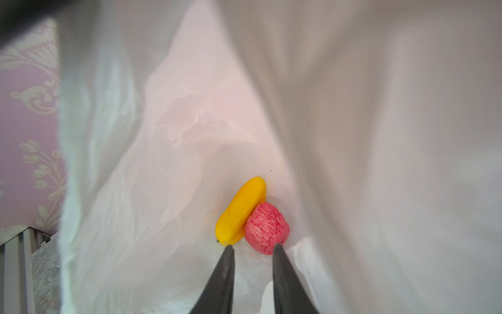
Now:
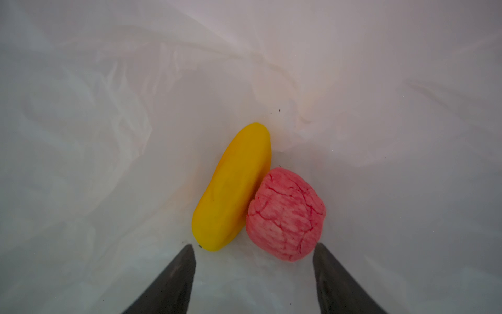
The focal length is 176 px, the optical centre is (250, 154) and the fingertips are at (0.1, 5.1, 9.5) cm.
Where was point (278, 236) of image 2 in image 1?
[259, 234]
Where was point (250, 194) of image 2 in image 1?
[249, 213]
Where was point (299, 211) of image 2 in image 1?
[271, 222]
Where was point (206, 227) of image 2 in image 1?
[224, 229]
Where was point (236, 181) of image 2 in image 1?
[244, 205]
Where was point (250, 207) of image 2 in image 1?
[248, 219]
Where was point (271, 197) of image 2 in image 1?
[259, 214]
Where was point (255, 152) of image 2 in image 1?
[255, 192]
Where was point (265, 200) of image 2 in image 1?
[256, 215]
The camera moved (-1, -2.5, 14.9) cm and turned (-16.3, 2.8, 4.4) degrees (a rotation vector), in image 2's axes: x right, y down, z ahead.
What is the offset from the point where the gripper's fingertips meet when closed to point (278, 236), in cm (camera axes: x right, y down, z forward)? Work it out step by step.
Match in image 1: (259, 234)
Lens distortion: small, but non-square pixels can throw off triangulation
Estimated depth ≈ 13.1 cm
Right of the camera ≈ 2.1 cm
Down from the camera ≈ 5.7 cm
From the fingertips = (right, down, depth) - fingertips = (2.1, 5.7, 13.1) - (0.1, 5.1, 9.5) = (2.0, 0.6, 3.6) cm
Between the fingers? no
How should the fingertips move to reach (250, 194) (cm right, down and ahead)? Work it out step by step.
Match in image 1: (249, 213)
Lens distortion: small, but non-square pixels can throw off triangulation
Estimated depth ≈ 16.3 cm
Right of the camera ≈ 0.0 cm
Down from the camera ≈ 3.4 cm
From the fingertips = (right, down, depth) - fingertips = (0.0, 3.4, 16.3) - (0.1, 5.1, 9.5) = (-0.1, -1.7, 6.8) cm
Between the fingers? no
